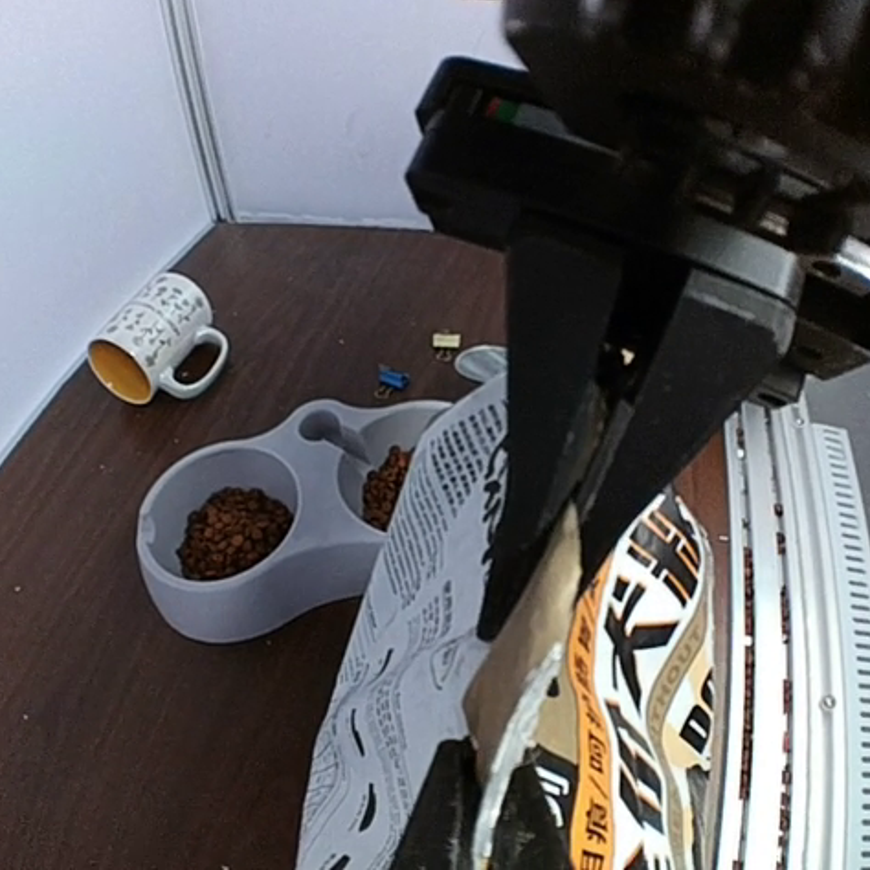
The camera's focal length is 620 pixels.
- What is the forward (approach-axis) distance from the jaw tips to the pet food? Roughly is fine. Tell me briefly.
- 31 cm more.
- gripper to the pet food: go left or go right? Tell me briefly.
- Left, as far as I can tell.
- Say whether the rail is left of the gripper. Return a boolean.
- False
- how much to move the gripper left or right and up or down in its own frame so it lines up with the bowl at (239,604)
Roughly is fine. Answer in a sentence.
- Go 16 cm to the left and 16 cm down.
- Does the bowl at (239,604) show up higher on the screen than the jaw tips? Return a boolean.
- True.
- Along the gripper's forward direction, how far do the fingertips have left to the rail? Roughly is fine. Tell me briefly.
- Approximately 28 cm.
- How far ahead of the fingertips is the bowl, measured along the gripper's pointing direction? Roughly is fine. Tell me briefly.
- About 24 cm.
